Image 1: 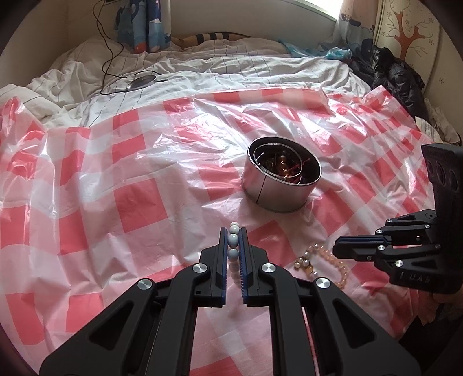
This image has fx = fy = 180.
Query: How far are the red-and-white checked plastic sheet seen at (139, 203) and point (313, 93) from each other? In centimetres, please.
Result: 47.1 cm
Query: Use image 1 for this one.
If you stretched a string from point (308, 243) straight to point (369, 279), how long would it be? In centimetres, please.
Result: 10.5 cm
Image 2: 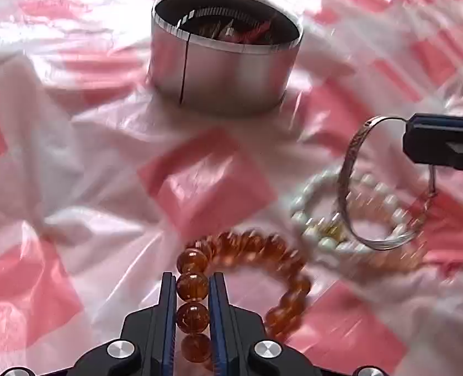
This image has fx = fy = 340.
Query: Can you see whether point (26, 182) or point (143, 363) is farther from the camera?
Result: point (26, 182)
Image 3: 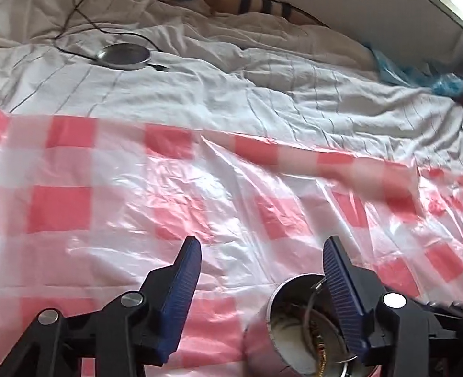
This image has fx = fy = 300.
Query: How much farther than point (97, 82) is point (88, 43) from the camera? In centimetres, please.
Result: 7.5 cm
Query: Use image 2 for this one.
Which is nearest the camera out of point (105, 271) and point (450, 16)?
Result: point (105, 271)
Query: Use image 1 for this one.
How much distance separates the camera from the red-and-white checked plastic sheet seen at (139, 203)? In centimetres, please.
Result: 19.1 cm
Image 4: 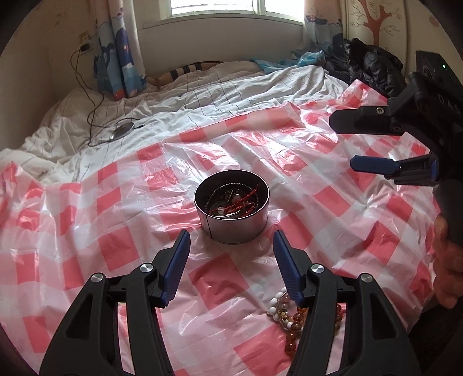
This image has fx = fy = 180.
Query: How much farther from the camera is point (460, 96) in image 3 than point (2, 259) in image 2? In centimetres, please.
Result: 69.3 cm
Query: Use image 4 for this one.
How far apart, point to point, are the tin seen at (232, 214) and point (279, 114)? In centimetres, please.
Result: 32.7 cm
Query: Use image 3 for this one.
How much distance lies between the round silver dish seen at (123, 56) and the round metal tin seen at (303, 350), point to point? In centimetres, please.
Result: 50.8 cm
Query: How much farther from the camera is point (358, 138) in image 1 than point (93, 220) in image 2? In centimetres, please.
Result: 15.3 cm
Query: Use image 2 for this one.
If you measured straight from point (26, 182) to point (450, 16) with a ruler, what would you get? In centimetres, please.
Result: 61.8 cm
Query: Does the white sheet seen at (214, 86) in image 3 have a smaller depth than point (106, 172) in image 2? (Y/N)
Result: N
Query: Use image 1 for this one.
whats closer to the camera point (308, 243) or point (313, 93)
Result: point (308, 243)
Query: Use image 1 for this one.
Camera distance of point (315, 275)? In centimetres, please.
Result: 16.4 cm
